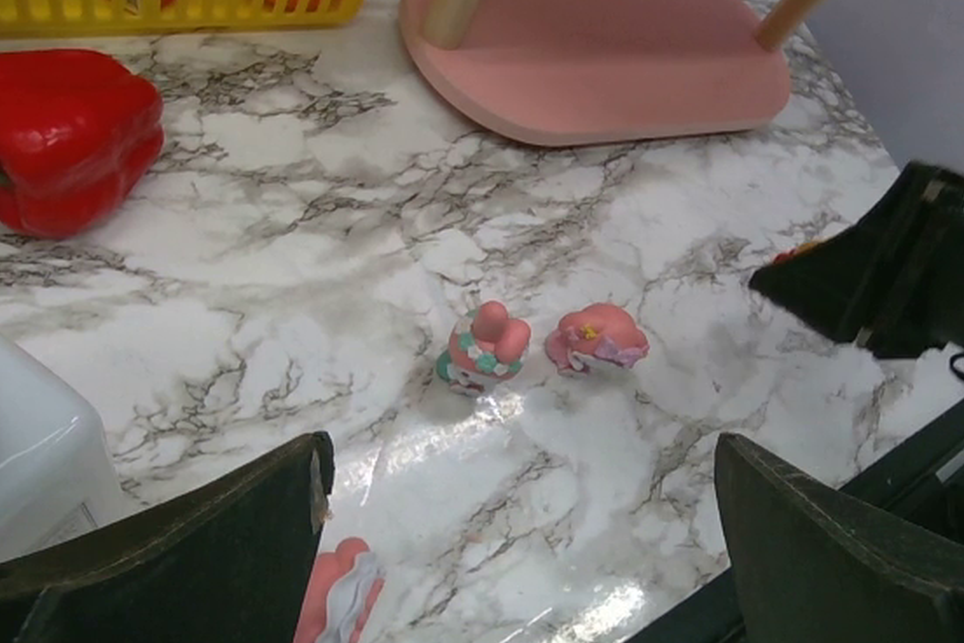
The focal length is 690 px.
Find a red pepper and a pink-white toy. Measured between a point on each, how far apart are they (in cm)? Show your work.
Red pepper: at (74, 123), depth ~ 29.8 cm
Pink-white toy: at (344, 582), depth ~ 28.1 cm
Offset across the image ~ 23.3 cm
Depth offset = 29.8 - 28.1 = 1.7 cm
Distance = sqrt(offset across the image**2 + depth offset**2) = sqrt(23.3**2 + 1.7**2) = 23.4 cm
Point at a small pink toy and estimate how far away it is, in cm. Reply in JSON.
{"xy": [598, 338], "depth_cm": 39.8}
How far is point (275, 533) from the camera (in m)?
0.120
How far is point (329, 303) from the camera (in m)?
0.388
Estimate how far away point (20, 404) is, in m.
0.167
